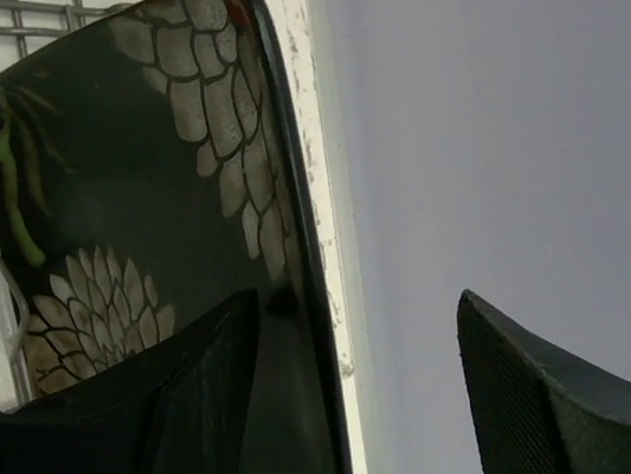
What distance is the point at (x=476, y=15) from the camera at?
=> 32.1 centimetres
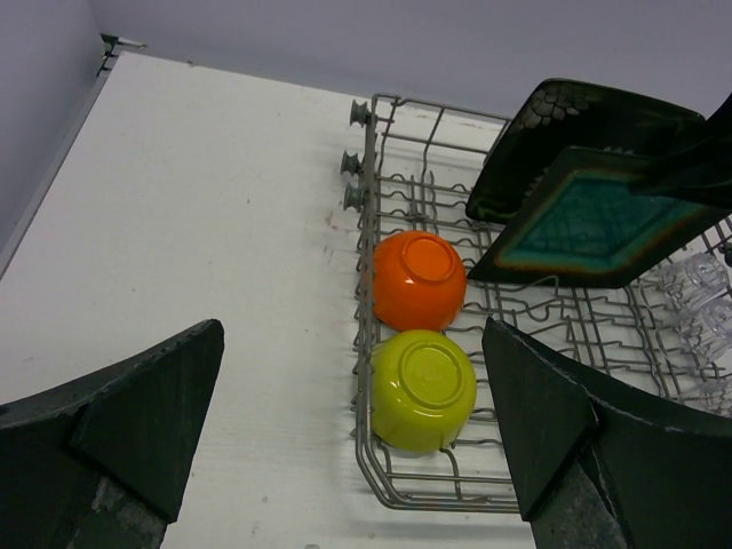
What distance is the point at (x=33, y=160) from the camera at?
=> 50.2 centimetres
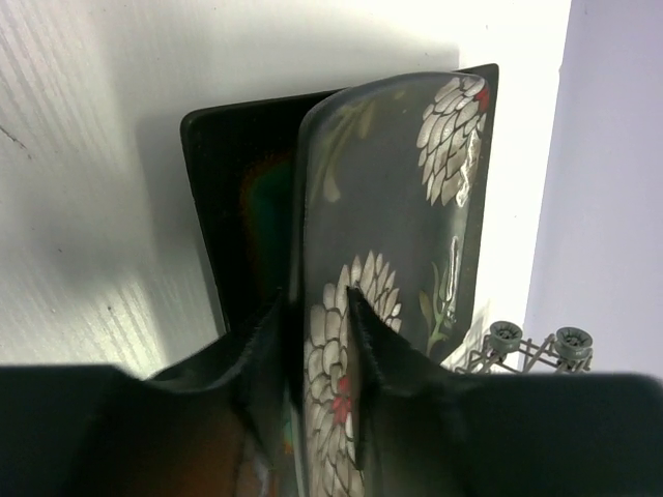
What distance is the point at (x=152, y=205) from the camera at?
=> 14.5 centimetres
